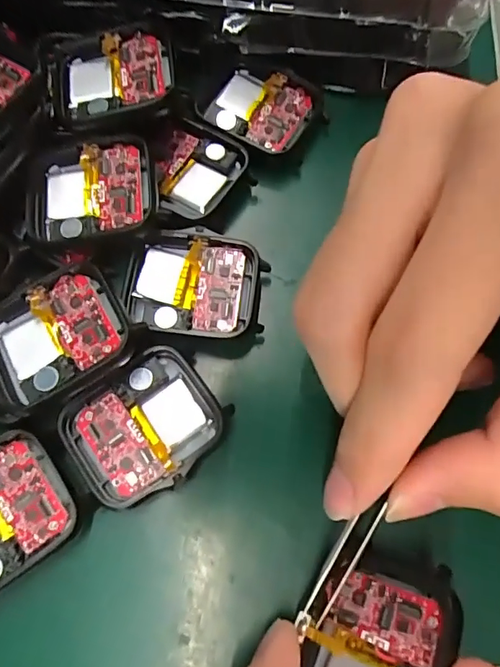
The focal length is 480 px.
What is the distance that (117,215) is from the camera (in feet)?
0.518

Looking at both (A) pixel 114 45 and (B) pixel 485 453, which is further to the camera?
(A) pixel 114 45

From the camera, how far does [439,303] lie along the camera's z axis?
3.84 inches

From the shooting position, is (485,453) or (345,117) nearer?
(485,453)

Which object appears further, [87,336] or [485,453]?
[87,336]

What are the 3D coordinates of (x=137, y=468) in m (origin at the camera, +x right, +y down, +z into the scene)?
(-0.033, 0.039, 0.141)

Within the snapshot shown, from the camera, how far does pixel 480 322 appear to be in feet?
0.323

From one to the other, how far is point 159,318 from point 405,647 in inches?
4.34

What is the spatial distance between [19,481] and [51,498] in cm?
1.1

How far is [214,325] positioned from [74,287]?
0.045 metres

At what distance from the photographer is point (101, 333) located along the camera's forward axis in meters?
0.143

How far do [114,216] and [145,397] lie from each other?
6.0 cm

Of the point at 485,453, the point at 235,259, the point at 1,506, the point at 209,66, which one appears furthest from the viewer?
the point at 209,66

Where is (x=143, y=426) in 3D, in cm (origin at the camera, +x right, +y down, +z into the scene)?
(-3.3, 2.8, 14.7)

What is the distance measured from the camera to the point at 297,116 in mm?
184

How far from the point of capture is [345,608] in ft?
0.414

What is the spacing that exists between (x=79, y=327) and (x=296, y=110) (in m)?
0.115

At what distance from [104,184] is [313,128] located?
0.081 metres

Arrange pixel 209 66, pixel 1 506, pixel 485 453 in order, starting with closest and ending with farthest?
pixel 485 453
pixel 1 506
pixel 209 66

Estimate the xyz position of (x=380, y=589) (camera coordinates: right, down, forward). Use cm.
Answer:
(3.4, 6.6, 12.5)

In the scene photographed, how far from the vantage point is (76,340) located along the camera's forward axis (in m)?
0.144

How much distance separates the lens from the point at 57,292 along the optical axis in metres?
0.150

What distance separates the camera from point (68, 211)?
0.162 meters
